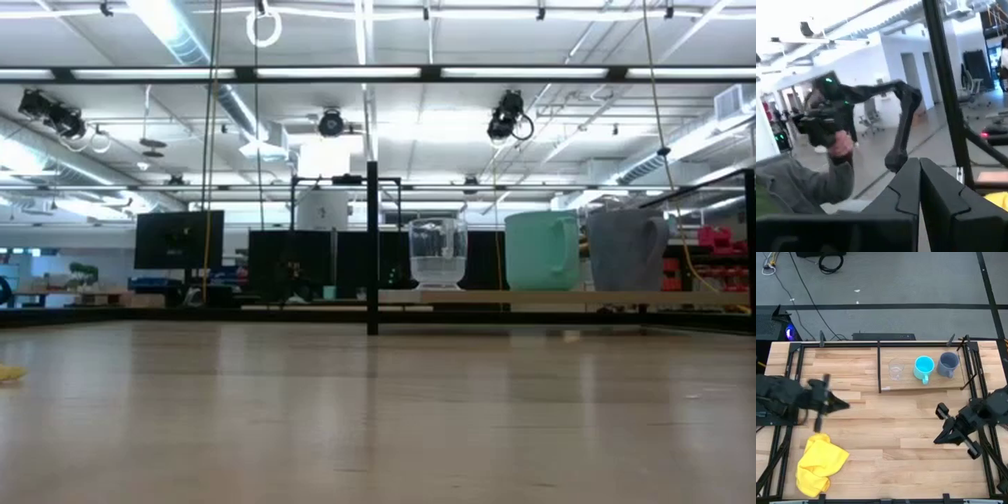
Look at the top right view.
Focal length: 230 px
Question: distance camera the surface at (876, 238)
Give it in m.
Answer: 0.036m

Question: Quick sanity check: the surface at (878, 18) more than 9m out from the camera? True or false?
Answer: false

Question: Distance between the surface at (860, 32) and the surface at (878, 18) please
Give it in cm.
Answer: 51.3cm

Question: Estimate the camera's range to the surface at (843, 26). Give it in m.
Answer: 5.037m

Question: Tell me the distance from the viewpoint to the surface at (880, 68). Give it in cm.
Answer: 528.2cm

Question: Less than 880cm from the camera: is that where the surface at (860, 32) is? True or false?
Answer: true

